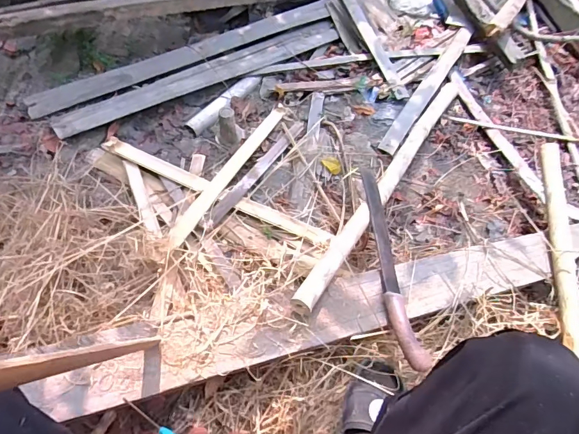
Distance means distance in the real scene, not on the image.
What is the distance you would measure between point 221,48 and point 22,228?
0.723 meters

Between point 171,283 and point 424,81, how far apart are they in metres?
0.913

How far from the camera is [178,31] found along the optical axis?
1.333 m

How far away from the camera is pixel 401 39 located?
1.315 metres

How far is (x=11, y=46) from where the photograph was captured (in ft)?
3.643

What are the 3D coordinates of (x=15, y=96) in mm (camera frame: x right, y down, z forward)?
(-707, -310, 1065)

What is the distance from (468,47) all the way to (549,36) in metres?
0.311

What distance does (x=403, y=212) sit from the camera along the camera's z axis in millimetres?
1000

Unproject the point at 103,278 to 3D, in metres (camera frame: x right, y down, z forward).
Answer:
(-0.367, 0.122, 0.812)

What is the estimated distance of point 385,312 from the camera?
0.717 m

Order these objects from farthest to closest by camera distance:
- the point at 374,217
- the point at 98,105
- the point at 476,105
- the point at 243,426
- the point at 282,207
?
the point at 476,105
the point at 98,105
the point at 282,207
the point at 374,217
the point at 243,426

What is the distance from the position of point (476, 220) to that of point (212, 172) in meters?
0.637

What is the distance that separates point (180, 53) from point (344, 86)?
1.570ft

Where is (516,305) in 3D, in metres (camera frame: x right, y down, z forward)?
(0.463, 0.181, 0.840)

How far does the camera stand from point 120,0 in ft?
3.471

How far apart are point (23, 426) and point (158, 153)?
0.713m

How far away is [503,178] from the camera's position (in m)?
1.080

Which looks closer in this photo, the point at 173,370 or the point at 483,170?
the point at 173,370

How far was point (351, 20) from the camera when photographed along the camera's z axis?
1.291m

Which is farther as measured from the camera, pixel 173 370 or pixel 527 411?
pixel 173 370

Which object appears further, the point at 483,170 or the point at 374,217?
the point at 483,170

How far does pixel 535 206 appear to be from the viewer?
39.85 inches

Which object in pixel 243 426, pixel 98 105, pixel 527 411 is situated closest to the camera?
pixel 527 411
